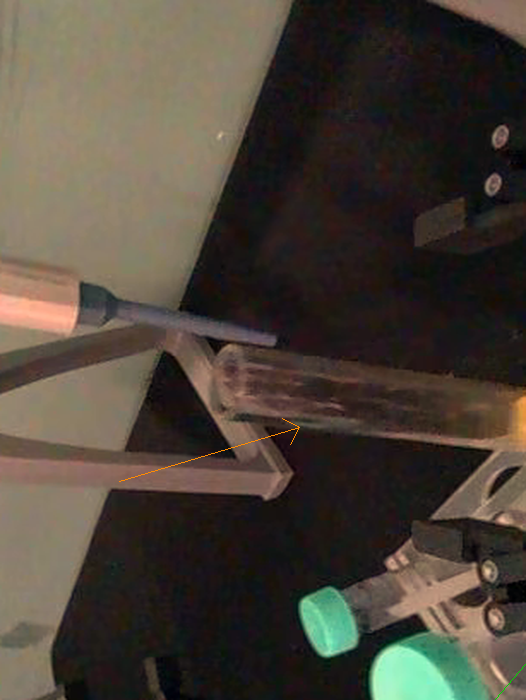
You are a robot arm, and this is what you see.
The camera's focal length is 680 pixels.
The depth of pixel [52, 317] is 266 millimeters.
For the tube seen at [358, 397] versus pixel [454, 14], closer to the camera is the tube seen at [358, 397].
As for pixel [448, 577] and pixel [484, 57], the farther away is pixel [484, 57].
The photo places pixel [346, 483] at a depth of 387 millimeters.
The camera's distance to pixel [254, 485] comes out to 423 millimeters.
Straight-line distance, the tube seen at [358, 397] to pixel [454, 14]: 240 millimeters.
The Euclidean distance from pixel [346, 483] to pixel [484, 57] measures 223 millimeters.
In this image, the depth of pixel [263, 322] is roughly 445 millimeters.
